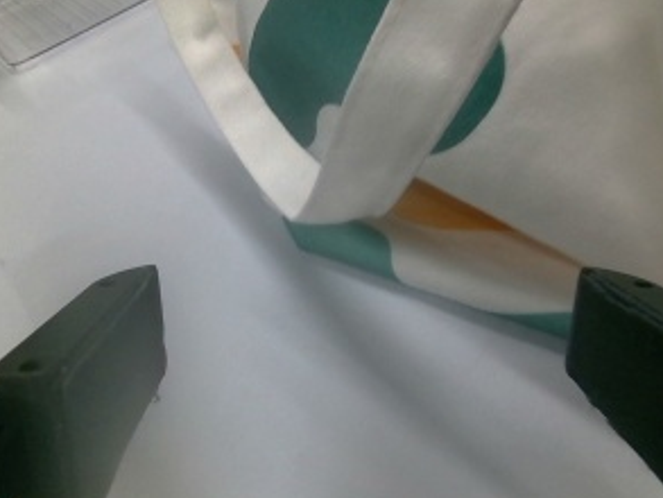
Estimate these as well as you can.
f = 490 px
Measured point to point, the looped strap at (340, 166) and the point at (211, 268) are 0.103 metres apart.
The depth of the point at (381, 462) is 0.165 metres.
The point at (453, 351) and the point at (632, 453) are 0.064 metres apart.
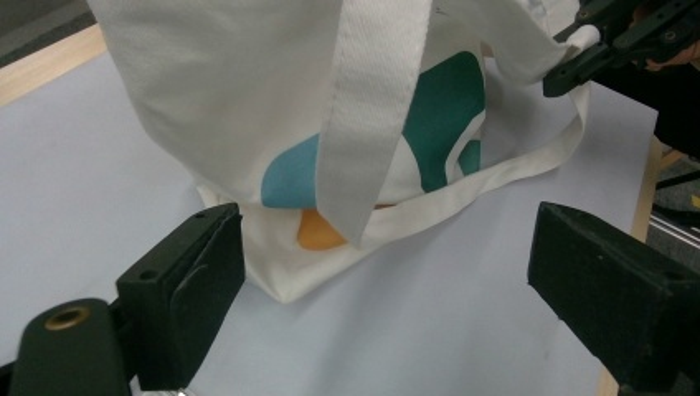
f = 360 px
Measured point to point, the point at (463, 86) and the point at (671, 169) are 1.492 metres apart.
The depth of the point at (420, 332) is 0.246 metres.
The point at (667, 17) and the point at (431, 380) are 0.261 metres apart.
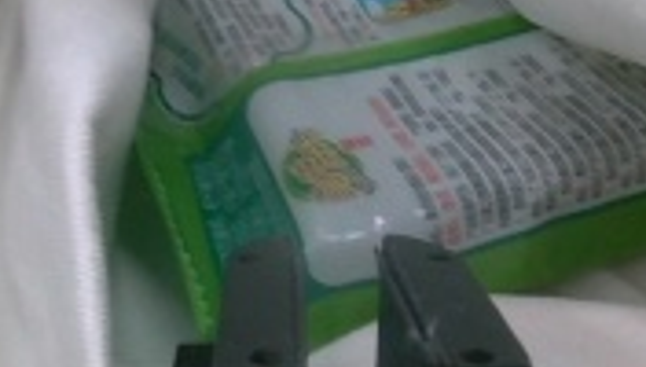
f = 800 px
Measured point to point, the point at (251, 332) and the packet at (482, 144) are 0.083 metres apart.
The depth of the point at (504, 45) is 0.169 metres.
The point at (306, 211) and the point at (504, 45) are 0.065 metres apart.
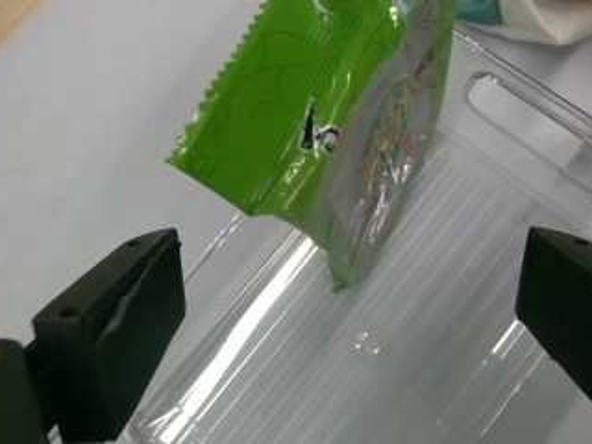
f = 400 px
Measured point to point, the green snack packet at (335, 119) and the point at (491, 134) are 0.172 metres apart.
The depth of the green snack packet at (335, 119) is 0.098 metres.
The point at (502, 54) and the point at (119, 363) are 0.264 metres apart.
